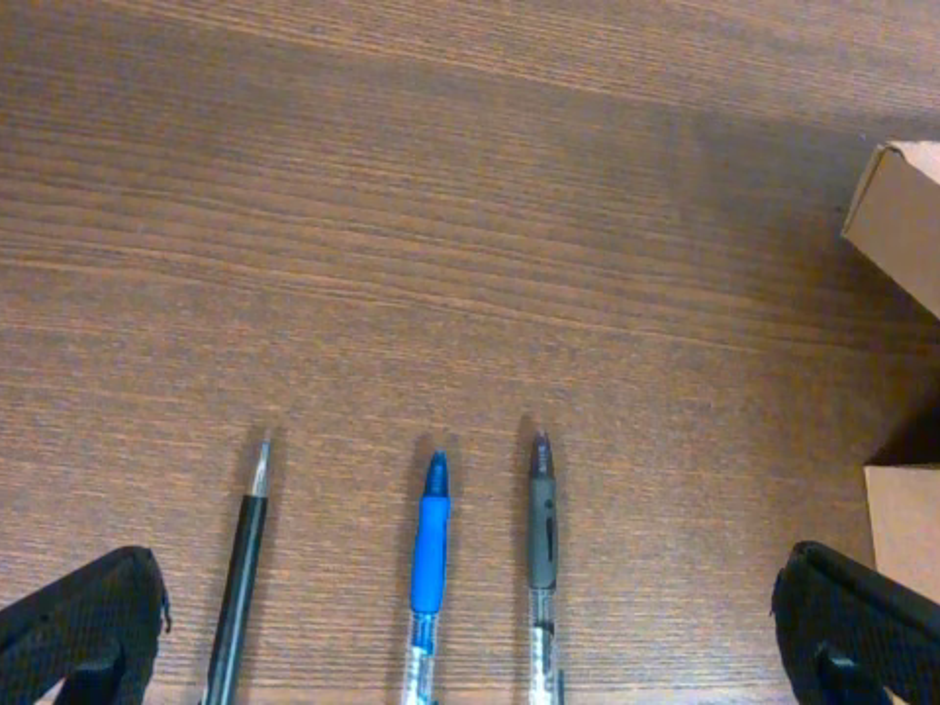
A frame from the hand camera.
<question>What is the projected distance from the fingertips to the pen at 435,502 along the approach direction? No need to be exact. Answer in a sentence.</question>
<answer>The axial distance from the jaws to the pen at 435,502 is 11 cm.</answer>
<question>With respect to the gripper, is the pen at 435,502 located on the left or on the right? Answer in a sentence.</question>
<answer>For alignment with the pen at 435,502, the direction of travel is left.</answer>
